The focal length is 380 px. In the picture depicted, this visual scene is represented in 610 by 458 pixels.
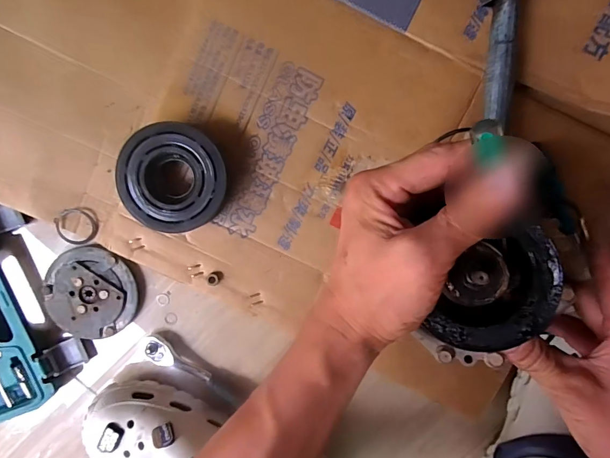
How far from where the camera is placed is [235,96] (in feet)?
1.25

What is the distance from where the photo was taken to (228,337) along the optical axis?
0.44 m

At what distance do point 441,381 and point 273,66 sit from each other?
0.38m

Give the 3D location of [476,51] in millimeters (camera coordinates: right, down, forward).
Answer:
(168, -173, 372)

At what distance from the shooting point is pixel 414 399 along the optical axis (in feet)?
1.39

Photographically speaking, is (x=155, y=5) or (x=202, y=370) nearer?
(x=155, y=5)

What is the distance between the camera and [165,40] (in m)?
0.37

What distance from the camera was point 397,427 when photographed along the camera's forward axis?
43.3cm

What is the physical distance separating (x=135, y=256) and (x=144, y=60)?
0.20m

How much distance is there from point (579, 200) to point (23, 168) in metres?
0.56

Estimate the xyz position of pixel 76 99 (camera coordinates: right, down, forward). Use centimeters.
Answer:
(-22.7, -12.8, 37.8)

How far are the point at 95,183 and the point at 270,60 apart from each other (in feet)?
0.72

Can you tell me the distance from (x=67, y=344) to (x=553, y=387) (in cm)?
46.4

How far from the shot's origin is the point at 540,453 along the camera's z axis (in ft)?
1.17

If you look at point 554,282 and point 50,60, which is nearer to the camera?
point 554,282

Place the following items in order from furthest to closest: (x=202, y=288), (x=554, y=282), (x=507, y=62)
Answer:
(x=202, y=288)
(x=507, y=62)
(x=554, y=282)

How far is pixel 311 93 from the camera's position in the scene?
0.38 m

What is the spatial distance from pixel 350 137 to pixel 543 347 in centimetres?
24.4

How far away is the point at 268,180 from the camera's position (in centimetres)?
39.4

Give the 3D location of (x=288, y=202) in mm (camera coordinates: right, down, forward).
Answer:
(-18, -27, 399)

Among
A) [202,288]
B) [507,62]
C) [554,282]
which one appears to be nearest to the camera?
[554,282]

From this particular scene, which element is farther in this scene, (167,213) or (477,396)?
(477,396)

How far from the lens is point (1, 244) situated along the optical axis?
1.353 feet
